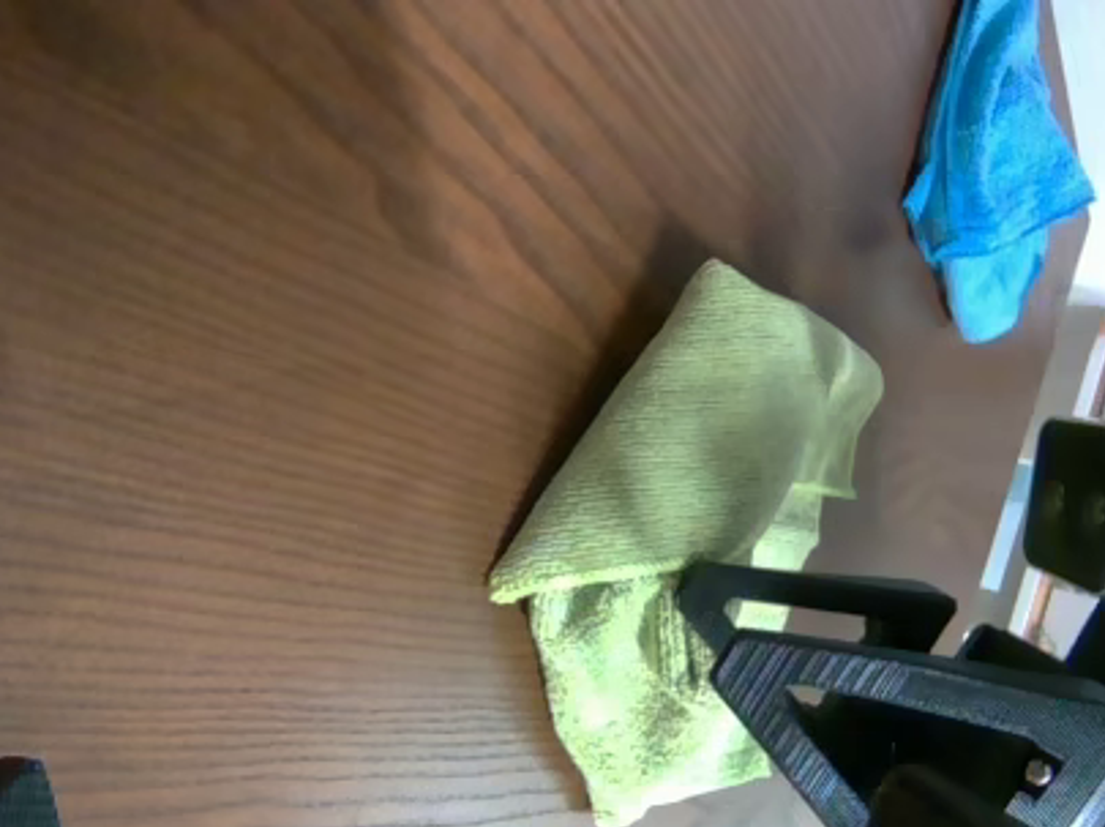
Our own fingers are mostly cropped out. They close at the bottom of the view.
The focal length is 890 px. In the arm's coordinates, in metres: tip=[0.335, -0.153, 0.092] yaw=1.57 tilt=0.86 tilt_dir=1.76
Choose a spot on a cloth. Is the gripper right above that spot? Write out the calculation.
Cloth: pixel (708, 462)
Going straight down, the gripper lands at: (16, 557)
Error right in the image ≈ 0.196 m
Error up in the image ≈ -0.015 m (as if seen from straight overhead; perspective puts the point's pixel above the landing spot)
Image right, in the arm's axes = (cos(yaw), sin(yaw)) = (cos(1.57), sin(1.57)) = (0.001, 1.000)
Image up, in the arm's axes = (-sin(yaw), cos(yaw)) = (-1.000, 0.001)
Move = error right * image right + error up * image up = 0.196 * (0.001, 1.000) + (-0.015) * (-1.000, 0.001) = (0.015, 0.196) m
Goal = tip + move = (0.335, -0.153) + (0.015, 0.196) = (0.350, 0.043) m
Distance to move = sqrt(0.015^2 + 0.196^2) = 0.197 m
Lined up (within 0.02 m)? 0.197 >= 0.02, so no
